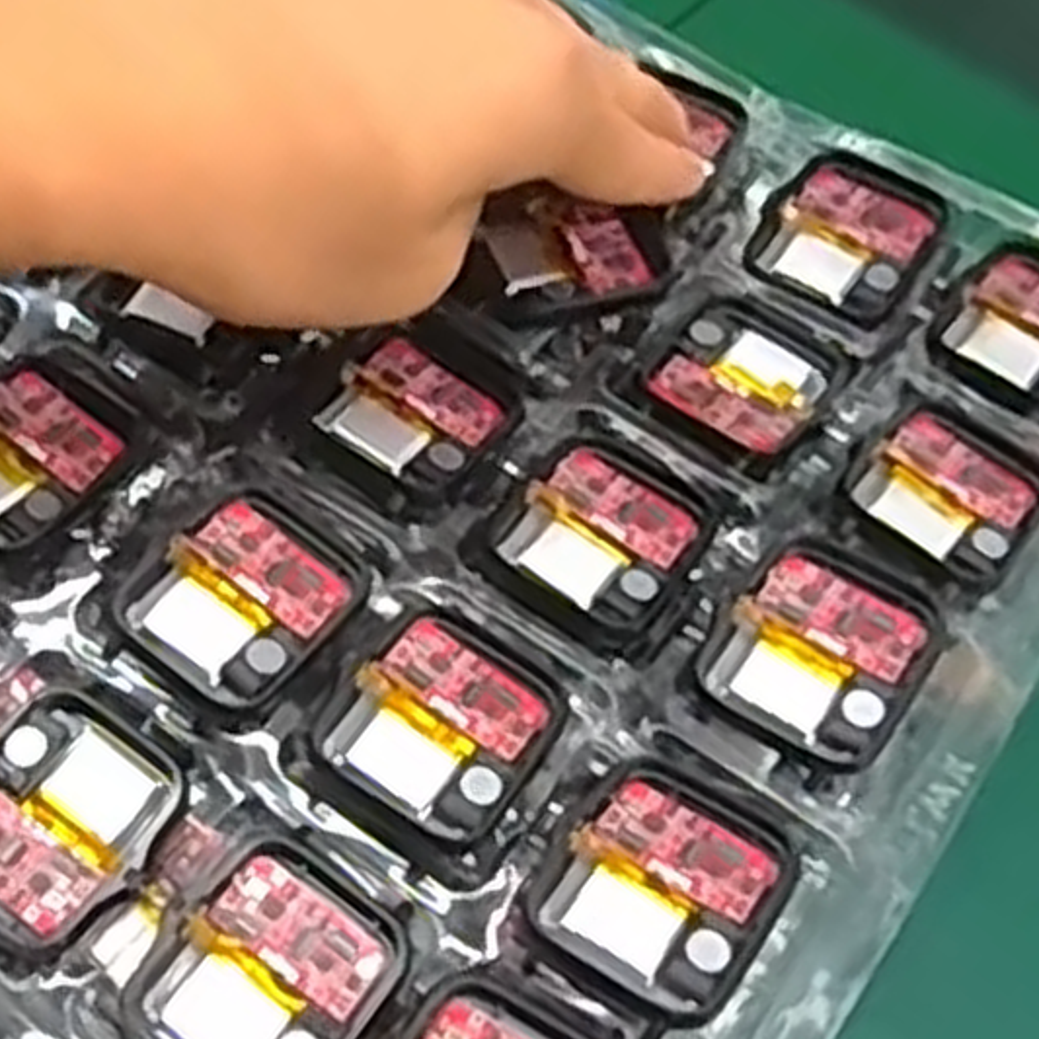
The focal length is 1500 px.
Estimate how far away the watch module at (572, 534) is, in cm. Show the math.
Endpoints: (504, 497), (673, 610)
Actual span ≈ 4.1 cm
Apparent span = √((673 − 504)² + (610 − 497)²) = 203 px
Distance = focal length × actual span / apparent span = 1500 × 4.1 / 203 = 30.3 cm
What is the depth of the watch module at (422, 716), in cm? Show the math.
Endpoints: (355, 669), (525, 782)
Actual span ≈ 3.7 cm
Apparent span = √((525 − 355)² + (782 − 669)²) = 204 px
Distance = focal length × actual span / apparent span = 1500 × 3.7 / 204 = 27.2 cm
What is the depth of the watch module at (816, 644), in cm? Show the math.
Endpoints: (730, 610), (906, 708)
Actual span ≈ 3.8 cm
Apparent span = √((906 − 730)² + (708 − 610)²) = 201 px
Distance = focal length × actual span / apparent span = 1500 × 3.8 / 201 = 28.4 cm
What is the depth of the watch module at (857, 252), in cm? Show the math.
Endpoints: (768, 203), (916, 277)
Actual span ≈ 3.9 cm
Apparent span = √((916 − 768)² + (277 − 203)²) = 165 px
Distance = focal length × actual span / apparent span = 1500 × 3.9 / 165 = 35.5 cm
